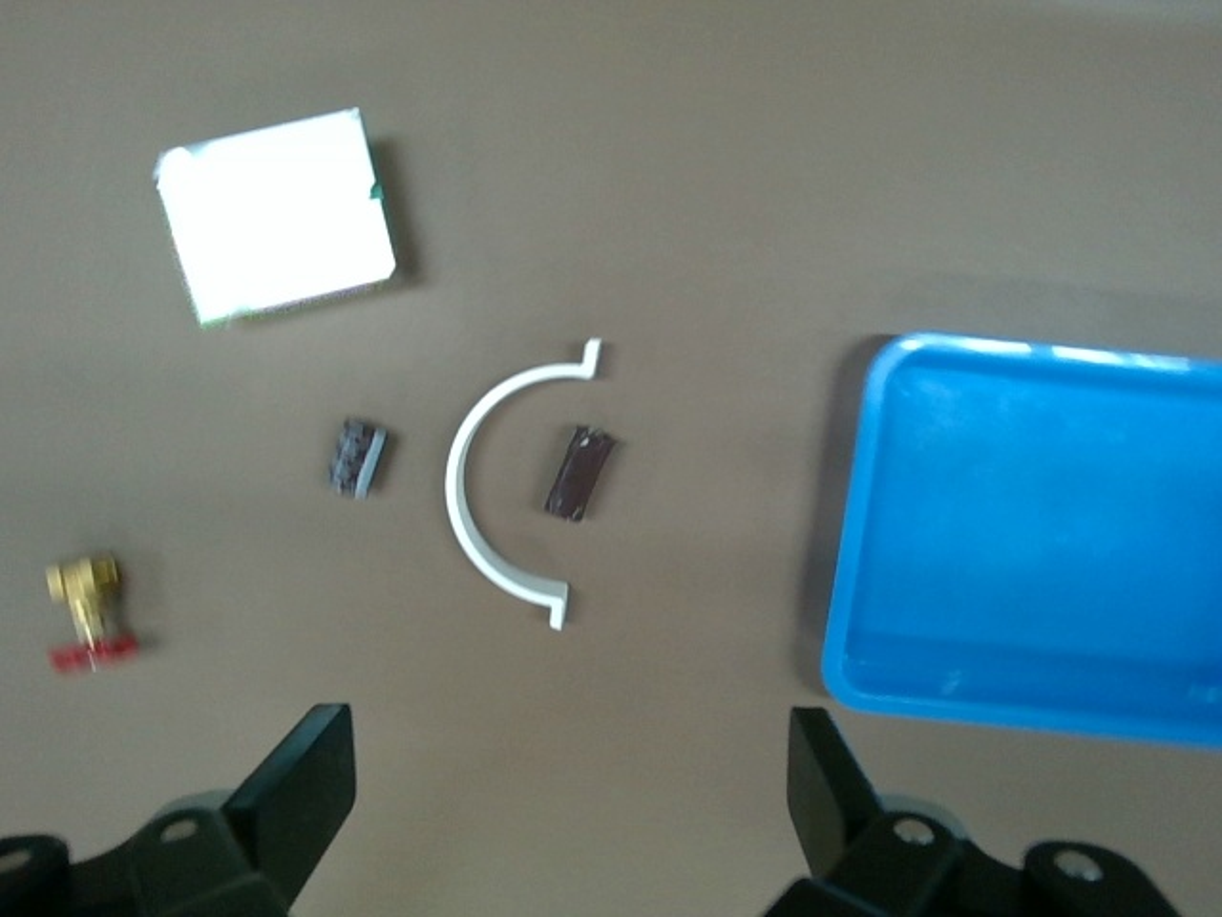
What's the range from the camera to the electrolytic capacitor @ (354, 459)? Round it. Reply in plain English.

It's roughly 49 cm from the lens.

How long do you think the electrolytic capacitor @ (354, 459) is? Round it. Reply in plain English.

around 5 cm

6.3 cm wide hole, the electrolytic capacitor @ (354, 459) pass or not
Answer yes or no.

Yes

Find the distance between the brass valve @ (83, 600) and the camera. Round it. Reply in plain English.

Somewhere near 52 cm.

